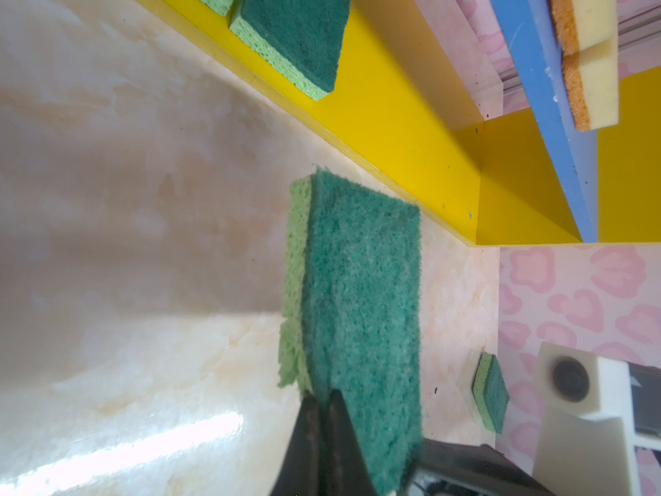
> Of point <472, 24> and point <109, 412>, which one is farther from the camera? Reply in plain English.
In terms of distance to the camera, between point <109, 412> and point <472, 24> the larger belongs to point <472, 24>.
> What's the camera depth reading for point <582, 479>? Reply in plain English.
Measured from the camera, point <582, 479> is 0.143 metres away.
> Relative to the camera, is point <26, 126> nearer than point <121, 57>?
Yes.
